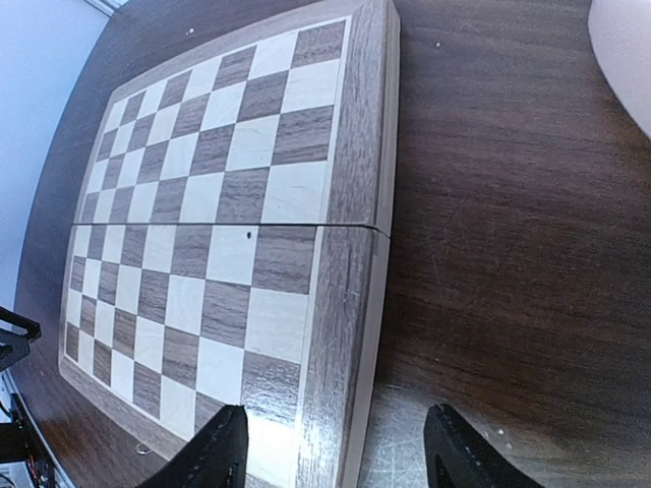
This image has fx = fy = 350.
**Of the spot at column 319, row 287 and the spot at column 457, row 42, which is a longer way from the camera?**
The spot at column 457, row 42.

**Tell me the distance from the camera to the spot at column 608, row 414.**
Around 99 millimeters.

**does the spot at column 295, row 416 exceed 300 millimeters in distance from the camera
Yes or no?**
No.

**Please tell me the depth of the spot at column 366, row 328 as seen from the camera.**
Around 131 millimeters.

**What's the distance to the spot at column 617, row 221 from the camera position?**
Around 112 millimeters.

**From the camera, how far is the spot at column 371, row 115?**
Around 145 millimeters.

